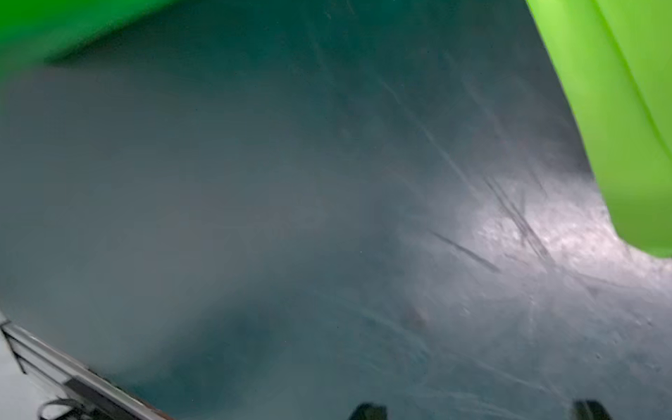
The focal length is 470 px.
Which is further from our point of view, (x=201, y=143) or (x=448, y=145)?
(x=201, y=143)

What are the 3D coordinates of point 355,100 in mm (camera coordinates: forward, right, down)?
(158, 7, -34)

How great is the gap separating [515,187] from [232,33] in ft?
0.401

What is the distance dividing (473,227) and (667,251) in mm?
61

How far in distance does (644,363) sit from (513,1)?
9.8 centimetres

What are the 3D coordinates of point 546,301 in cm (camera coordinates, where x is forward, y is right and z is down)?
(13.2, 6.3, 2.6)

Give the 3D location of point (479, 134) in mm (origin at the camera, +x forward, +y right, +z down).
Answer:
(129, 41, -20)

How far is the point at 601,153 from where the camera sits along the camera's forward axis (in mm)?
89

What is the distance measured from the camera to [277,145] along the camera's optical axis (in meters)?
0.196

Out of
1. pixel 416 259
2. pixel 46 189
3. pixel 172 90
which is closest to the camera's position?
pixel 416 259

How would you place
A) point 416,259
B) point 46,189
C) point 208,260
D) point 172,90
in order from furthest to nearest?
point 46,189, point 208,260, point 172,90, point 416,259

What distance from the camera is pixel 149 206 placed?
0.968ft

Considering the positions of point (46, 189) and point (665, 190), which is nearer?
point (665, 190)

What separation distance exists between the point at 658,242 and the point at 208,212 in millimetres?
207

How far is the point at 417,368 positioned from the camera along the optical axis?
0.608ft

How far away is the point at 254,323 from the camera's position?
26.1 centimetres

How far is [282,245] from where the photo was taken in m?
0.218

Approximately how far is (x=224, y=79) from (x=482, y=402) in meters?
0.153

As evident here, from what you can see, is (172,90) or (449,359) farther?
(172,90)

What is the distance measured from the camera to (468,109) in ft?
0.422

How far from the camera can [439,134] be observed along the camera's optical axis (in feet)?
0.455

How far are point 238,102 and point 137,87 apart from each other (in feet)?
0.254

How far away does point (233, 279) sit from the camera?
0.260 metres
